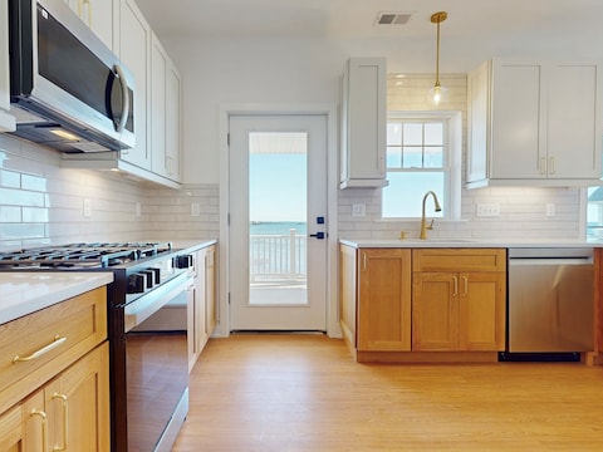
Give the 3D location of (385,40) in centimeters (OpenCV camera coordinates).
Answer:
(70, -158, 338)

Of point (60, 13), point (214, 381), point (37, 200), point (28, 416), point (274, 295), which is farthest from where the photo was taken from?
point (274, 295)

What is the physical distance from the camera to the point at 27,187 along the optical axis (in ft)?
5.43

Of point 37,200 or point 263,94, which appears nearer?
point 37,200

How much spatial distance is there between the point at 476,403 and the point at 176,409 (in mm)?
1621

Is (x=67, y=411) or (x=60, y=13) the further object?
(x=60, y=13)

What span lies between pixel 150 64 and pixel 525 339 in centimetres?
314

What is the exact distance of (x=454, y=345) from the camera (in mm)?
2778

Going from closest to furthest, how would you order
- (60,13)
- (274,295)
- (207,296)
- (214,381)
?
(60,13)
(214,381)
(207,296)
(274,295)

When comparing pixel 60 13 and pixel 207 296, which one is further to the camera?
pixel 207 296

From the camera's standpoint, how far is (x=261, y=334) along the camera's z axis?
3351 mm

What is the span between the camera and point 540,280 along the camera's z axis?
284 cm

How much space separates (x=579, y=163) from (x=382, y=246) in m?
1.77

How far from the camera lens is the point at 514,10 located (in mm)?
3070

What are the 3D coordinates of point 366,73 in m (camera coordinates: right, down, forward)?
(0.49, -1.18, 3.04)

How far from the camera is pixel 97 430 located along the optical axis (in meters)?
1.04

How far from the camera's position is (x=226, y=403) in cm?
210

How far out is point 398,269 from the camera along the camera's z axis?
8.96 feet

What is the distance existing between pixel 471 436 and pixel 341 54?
290 cm

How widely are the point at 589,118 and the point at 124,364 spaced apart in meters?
3.63

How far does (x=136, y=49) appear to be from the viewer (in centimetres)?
218

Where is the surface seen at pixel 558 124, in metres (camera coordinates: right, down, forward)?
(1.96, -0.78, 3.15)

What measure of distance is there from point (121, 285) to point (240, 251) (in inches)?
88.1
